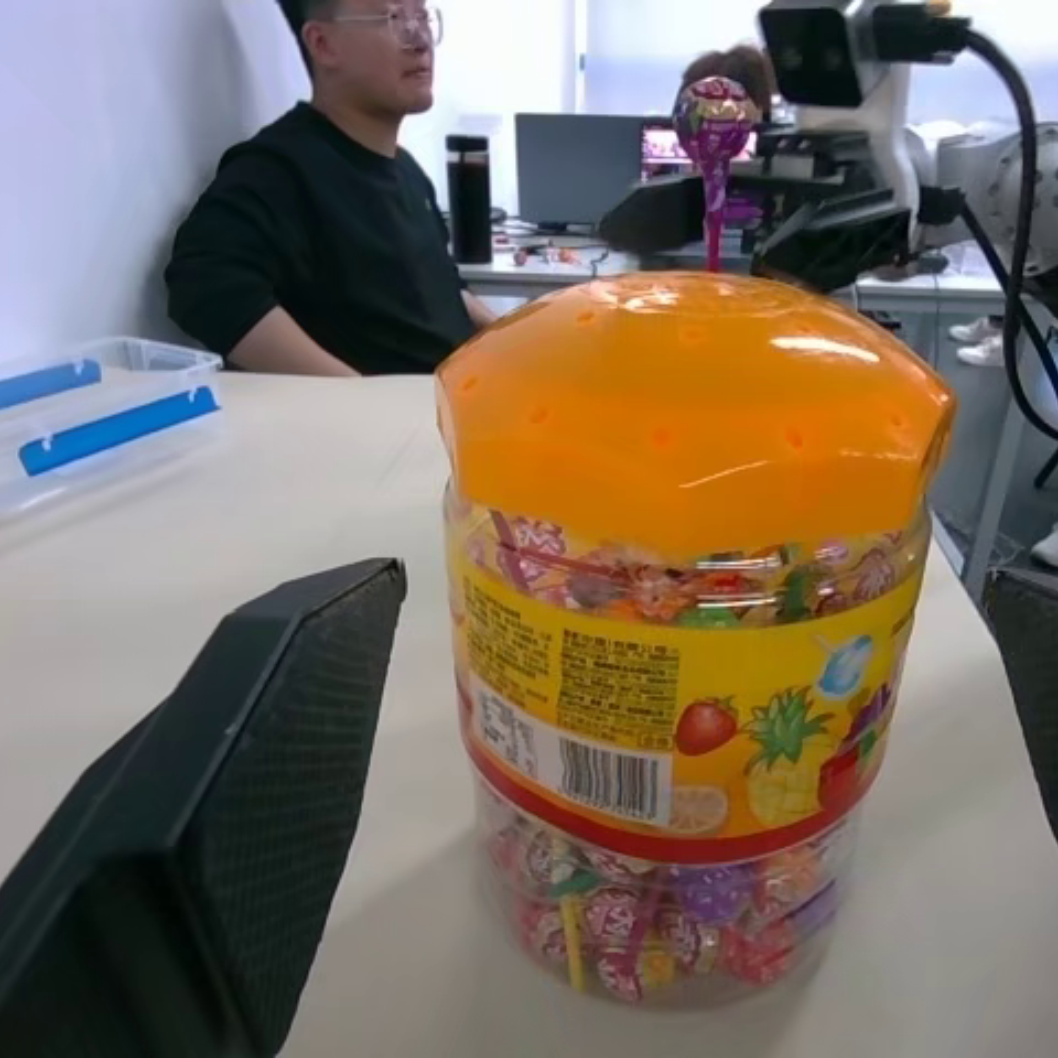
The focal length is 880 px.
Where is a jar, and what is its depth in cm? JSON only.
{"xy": [679, 673], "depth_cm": 17.8}
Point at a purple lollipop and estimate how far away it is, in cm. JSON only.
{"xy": [715, 115], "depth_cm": 28.2}
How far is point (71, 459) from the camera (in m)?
0.56
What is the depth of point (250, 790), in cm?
6.3
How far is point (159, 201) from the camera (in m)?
0.93
